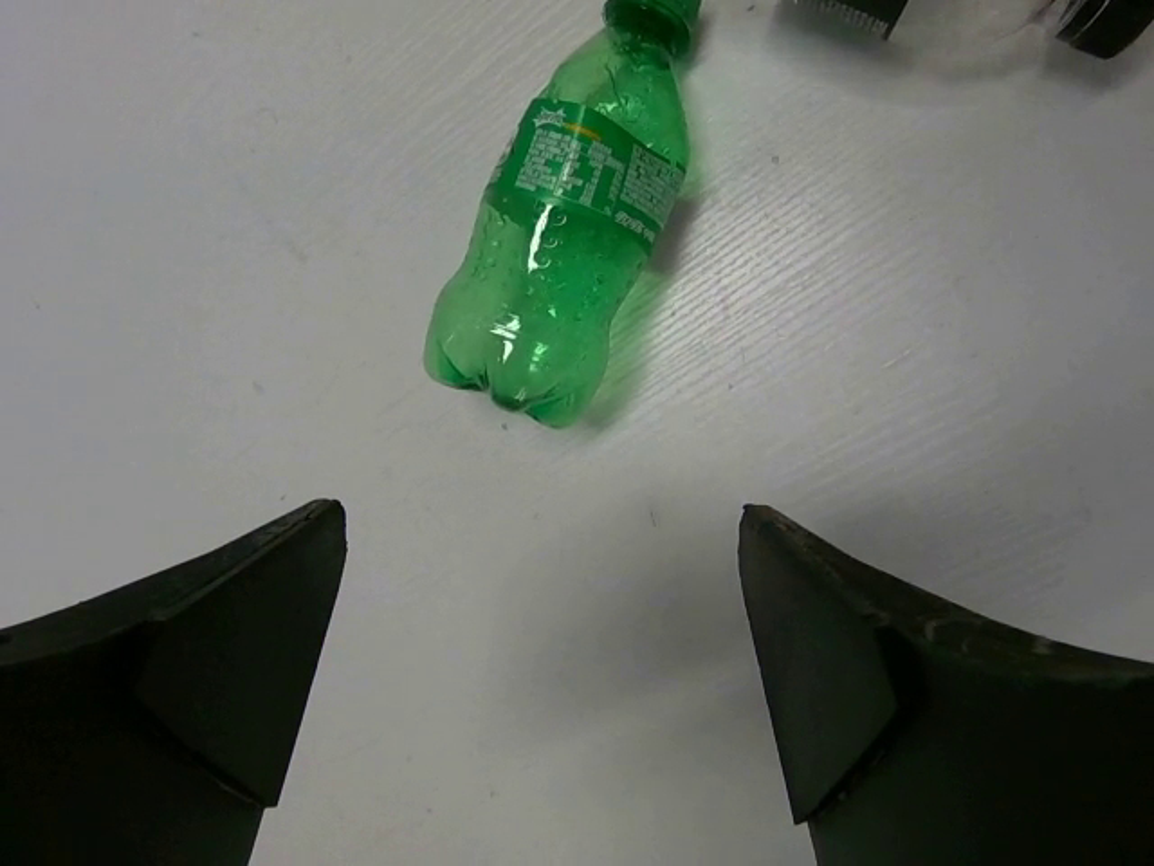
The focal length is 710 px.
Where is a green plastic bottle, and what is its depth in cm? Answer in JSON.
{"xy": [563, 253], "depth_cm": 22.2}
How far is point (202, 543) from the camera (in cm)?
34.3
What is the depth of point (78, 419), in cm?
36.2
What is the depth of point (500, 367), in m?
0.23
